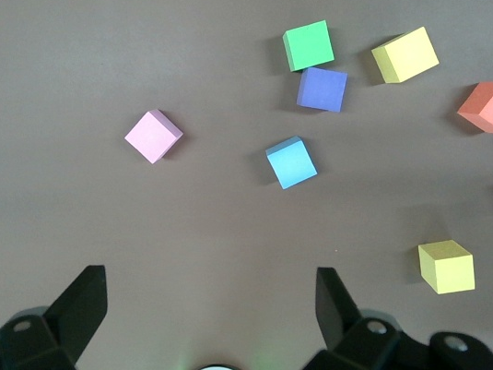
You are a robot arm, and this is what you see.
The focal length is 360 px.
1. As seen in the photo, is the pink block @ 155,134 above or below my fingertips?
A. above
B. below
A
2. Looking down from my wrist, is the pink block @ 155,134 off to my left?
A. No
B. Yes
B
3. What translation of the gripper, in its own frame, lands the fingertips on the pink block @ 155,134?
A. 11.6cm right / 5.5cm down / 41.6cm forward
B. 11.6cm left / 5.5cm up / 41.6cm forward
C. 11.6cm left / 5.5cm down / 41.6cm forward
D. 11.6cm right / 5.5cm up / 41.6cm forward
B
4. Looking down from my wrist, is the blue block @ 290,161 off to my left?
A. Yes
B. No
B
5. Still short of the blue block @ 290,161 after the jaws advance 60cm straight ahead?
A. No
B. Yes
A
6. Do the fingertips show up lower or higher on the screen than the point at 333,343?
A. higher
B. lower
A
